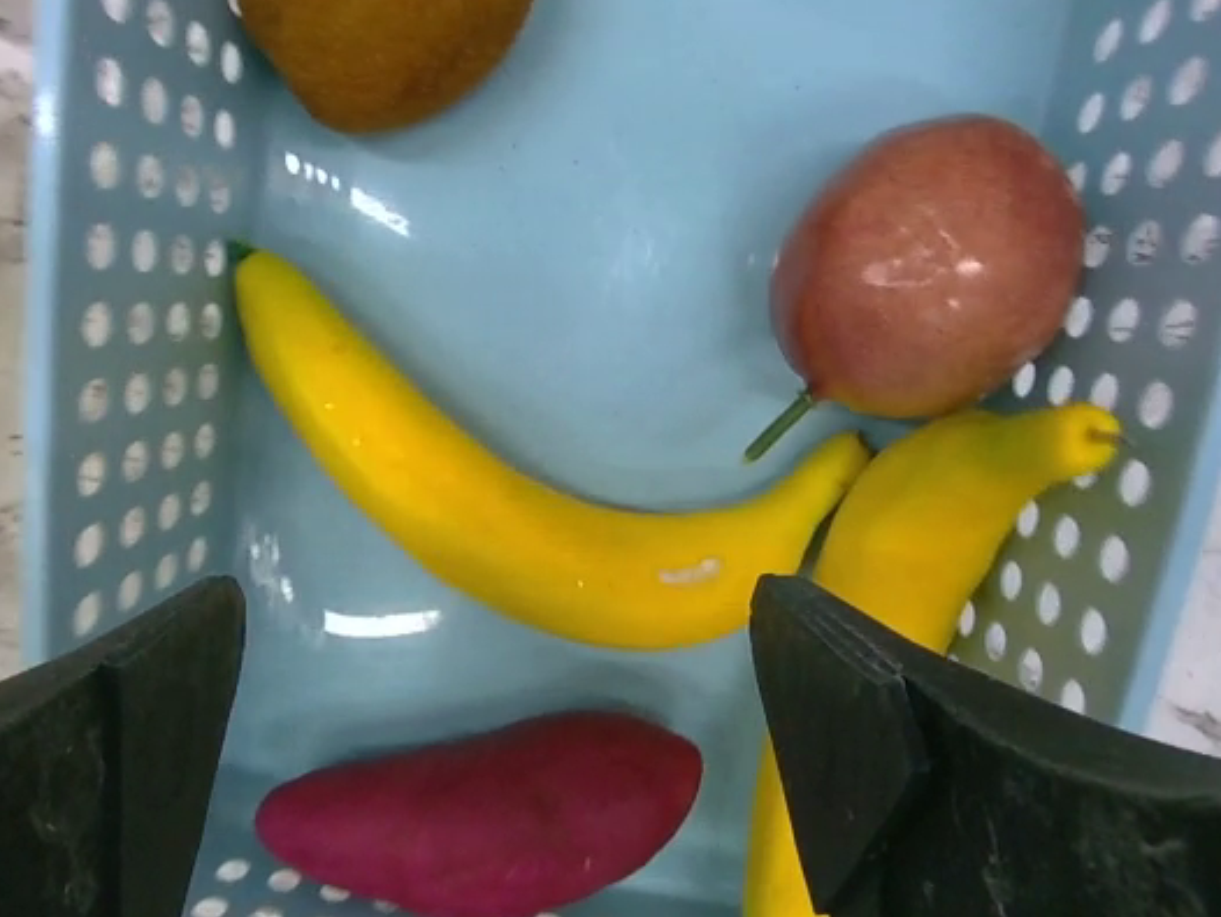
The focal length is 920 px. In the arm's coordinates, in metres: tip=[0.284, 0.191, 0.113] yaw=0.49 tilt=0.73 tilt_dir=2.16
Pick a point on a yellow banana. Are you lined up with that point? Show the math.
Yellow banana: pixel (511, 523)
Where the gripper would land if lowered straight down: (527, 516)
Gap right in the image ≈ -0.004 m
Gap up in the image ≈ -0.001 m
Image right, in the arm's axes = (cos(yaw), sin(yaw)) = (cos(0.49), sin(0.49)) = (0.882, 0.471)
Image up, in the arm's axes = (-sin(yaw), cos(yaw)) = (-0.471, 0.882)
Move = gap right * image right + gap up * image up = -0.004 * (0.882, 0.471) + (-0.001) * (-0.471, 0.882) = (-0.003, -0.003) m
Goal = tip + move = (0.284, 0.191) + (-0.003, -0.003) = (0.281, 0.188) m
Length of the move = sqrt((-0.003)^2 + (-0.003)^2) = 0.004 m
Lined up (within 0.02 m)? 0.004 < 0.02, so yes
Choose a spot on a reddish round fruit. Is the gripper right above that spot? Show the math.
Reddish round fruit: pixel (929, 268)
Where the gripper would land if lowered straight down: (527, 516)
Gap right in the image ≈ 0.080 m
Gap up in the image ≈ 0.055 m
Image right, in the arm's axes = (cos(yaw), sin(yaw)) = (cos(0.49), sin(0.49)) = (0.882, 0.471)
Image up, in the arm's axes = (-sin(yaw), cos(yaw)) = (-0.471, 0.882)
Move = gap right * image right + gap up * image up = 0.080 * (0.882, 0.471) + 0.055 * (-0.471, 0.882) = (0.045, 0.086) m
Goal = tip + move = (0.284, 0.191) + (0.045, 0.086) = (0.329, 0.277) m
Length of the move = sqrt(0.045^2 + 0.086^2) = 0.097 m
Lined up (within 0.02 m)? 0.097 >= 0.02, so no
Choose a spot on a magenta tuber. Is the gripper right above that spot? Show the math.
Magenta tuber: pixel (481, 813)
Where the gripper would land if lowered straight down: (527, 516)
Gap right in the image ≈ -0.011 m
Gap up in the image ≈ -0.072 m
Image right, in the arm's axes = (cos(yaw), sin(yaw)) = (cos(0.49), sin(0.49)) = (0.882, 0.471)
Image up, in the arm's axes = (-sin(yaw), cos(yaw)) = (-0.471, 0.882)
Move = gap right * image right + gap up * image up = -0.011 * (0.882, 0.471) + (-0.072) * (-0.471, 0.882) = (0.024, -0.069) m
Goal = tip + move = (0.284, 0.191) + (0.024, -0.069) = (0.308, 0.122) m
Length of the move = sqrt(0.024^2 + (-0.069)^2) = 0.073 m
Lined up (within 0.02 m)? 0.073 >= 0.02, so no
